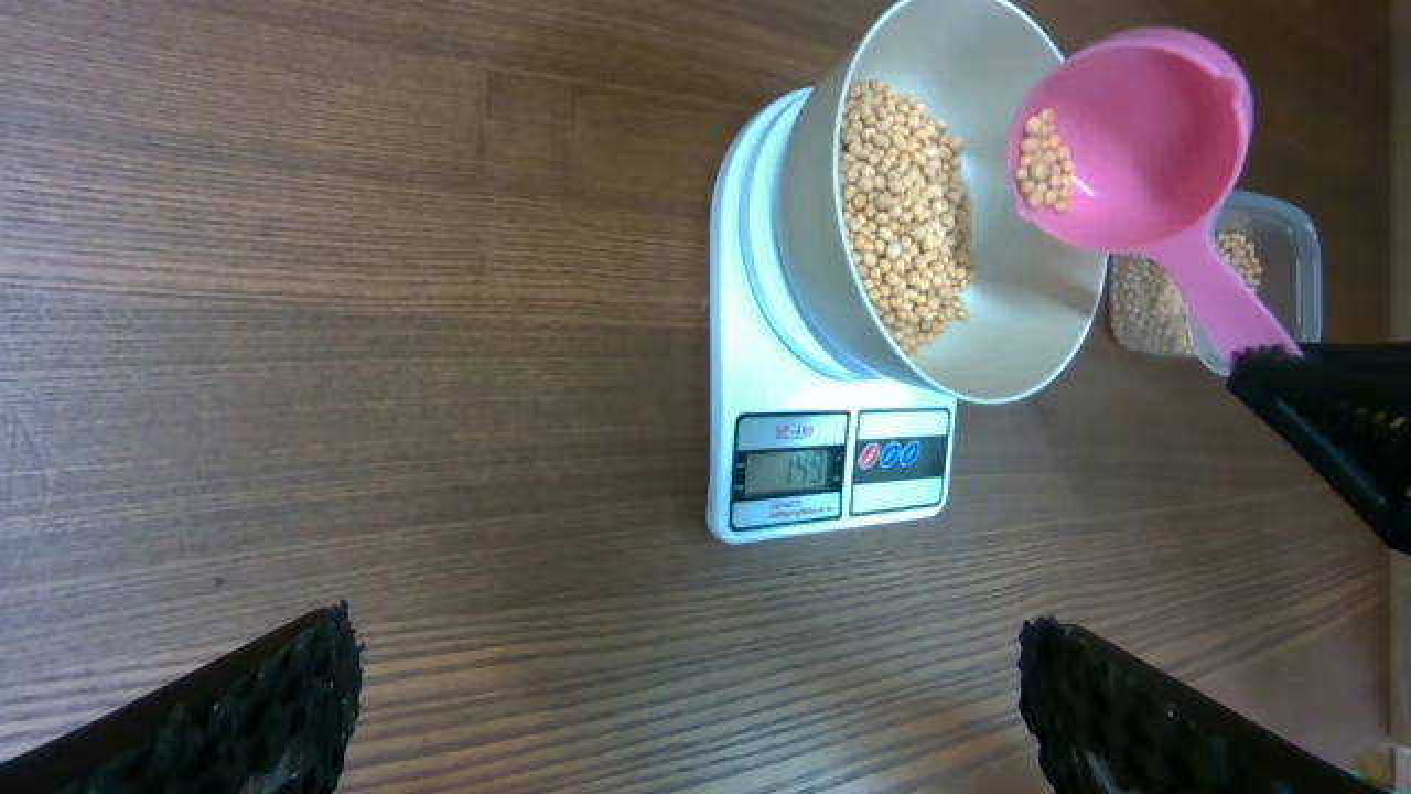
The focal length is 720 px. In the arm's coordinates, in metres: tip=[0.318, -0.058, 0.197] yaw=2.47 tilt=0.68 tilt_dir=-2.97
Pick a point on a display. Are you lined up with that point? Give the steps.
Display: pixel (781, 473)
Where the gripper would land if it went straight down: (448, 496)
Gap right in the image ≈ 0.147 m
Gap up in the image ≈ 0.007 m
Image right, in the arm's axes = (cos(yaw), sin(yaw)) = (cos(2.47), sin(2.47)) = (-0.783, 0.622)
Image up, in the arm's axes = (-sin(yaw), cos(yaw)) = (-0.622, -0.783)
Move = gap right · image right + gap up · image up = 0.147 · (-0.783, 0.622) + 0.007 · (-0.622, -0.783) = (-0.119, 0.086) m
Goal = tip + move = (0.318, -0.058) + (-0.119, 0.086) = (0.199, 0.028) m
Distance to move = √((-0.119)² + 0.086²) = 0.147 m
Lined up (within 0.02 m)? 0.147 ≥ 0.02, so no
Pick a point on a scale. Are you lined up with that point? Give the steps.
Scale: pixel (830, 437)
Where the gripper would land if it went straight down: (448, 496)
Gap right in the image ≈ 0.174 m
Gap up in the image ≈ 0.024 m
Image right, in the arm's axes = (cos(yaw), sin(yaw)) = (cos(2.47), sin(2.47)) = (-0.783, 0.622)
Image up, in the arm's axes = (-sin(yaw), cos(yaw)) = (-0.622, -0.783)
Move = gap right · image right + gap up · image up = 0.174 · (-0.783, 0.622) + 0.024 · (-0.622, -0.783) = (-0.151, 0.089) m
Goal = tip + move = (0.318, -0.058) + (-0.151, 0.089) = (0.167, 0.031) m
Distance to move = √((-0.151)² + 0.089²) = 0.175 m
Lined up (within 0.02 m)? 0.175 ≥ 0.02, so no
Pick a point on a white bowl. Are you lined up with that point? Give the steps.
White bowl: pixel (962, 54)
Where the gripper would land if it went straight down: (448, 496)
Gap right in the image ≈ 0.201 m
Gap up in the image ≈ 0.196 m
Image right, in the arm's axes = (cos(yaw), sin(yaw)) = (cos(2.47), sin(2.47)) = (-0.783, 0.622)
Image up, in the arm's axes = (-sin(yaw), cos(yaw)) = (-0.622, -0.783)
Move = gap right · image right + gap up · image up = 0.201 · (-0.783, 0.622) + 0.196 · (-0.622, -0.783) = (-0.279, -0.028) m
Goal = tip + move = (0.318, -0.058) + (-0.279, -0.028) = (0.039, -0.086) m
Distance to move = √((-0.279)² + (-0.028)²) = 0.280 m
Lined up (within 0.02 m)? 0.280 ≥ 0.02, so no
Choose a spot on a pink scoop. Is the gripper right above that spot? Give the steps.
Pink scoop: pixel (1149, 100)
Where the gripper would land if it went straight down: (448, 496)
Gap right in the image ≈ 0.200 m
Gap up in the image ≈ 0.142 m
Image right, in the arm's axes = (cos(yaw), sin(yaw)) = (cos(2.47), sin(2.47)) = (-0.783, 0.622)
Image up, in the arm's axes = (-sin(yaw), cos(yaw)) = (-0.622, -0.783)
Move = gap right · image right + gap up · image up = 0.200 · (-0.783, 0.622) + 0.142 · (-0.622, -0.783) = (-0.245, 0.013) m
Goal = tip + move = (0.318, -0.058) + (-0.245, 0.013) = (0.073, -0.045) m
Distance to move = √((-0.245)² + 0.013²) = 0.245 m
Lined up (within 0.02 m)? 0.245 ≥ 0.02, so no
